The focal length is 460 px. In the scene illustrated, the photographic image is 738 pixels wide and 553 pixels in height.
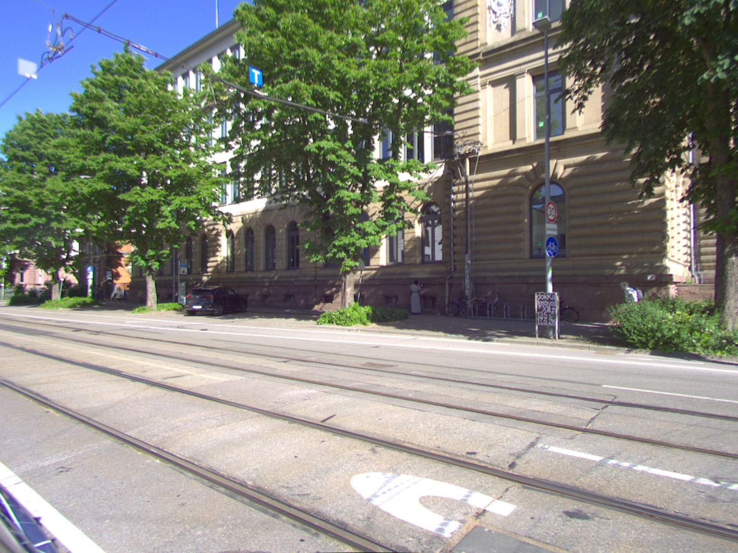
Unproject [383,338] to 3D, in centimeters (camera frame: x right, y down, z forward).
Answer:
(44, 188, 1438)

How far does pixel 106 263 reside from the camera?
1871 inches

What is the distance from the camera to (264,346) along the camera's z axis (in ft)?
39.0

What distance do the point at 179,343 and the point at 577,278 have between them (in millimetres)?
14070

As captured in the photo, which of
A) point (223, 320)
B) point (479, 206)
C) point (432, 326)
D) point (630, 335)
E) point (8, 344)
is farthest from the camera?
point (223, 320)

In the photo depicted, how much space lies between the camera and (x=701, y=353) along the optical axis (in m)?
9.94

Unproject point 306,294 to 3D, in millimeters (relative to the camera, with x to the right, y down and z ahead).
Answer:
(-3680, 1043, 27051)

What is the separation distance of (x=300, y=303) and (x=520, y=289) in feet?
43.8

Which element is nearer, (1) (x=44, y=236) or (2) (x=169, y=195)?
(2) (x=169, y=195)

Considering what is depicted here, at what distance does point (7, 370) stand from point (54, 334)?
8363mm

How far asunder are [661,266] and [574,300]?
3047 mm

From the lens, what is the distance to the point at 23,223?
3488 cm

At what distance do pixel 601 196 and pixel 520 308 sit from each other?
513cm

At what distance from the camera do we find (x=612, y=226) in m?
16.8

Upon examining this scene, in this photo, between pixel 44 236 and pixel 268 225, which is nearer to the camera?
pixel 268 225

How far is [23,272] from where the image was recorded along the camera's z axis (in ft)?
194

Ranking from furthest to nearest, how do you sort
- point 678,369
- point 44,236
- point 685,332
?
point 44,236, point 685,332, point 678,369

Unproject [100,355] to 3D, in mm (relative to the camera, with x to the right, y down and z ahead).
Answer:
(-6045, 1735, 10386)

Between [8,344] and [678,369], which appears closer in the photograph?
[678,369]

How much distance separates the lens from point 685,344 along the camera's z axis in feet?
33.7

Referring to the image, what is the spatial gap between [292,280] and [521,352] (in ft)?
63.1

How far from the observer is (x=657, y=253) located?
16003mm

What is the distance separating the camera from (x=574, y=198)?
1771 centimetres
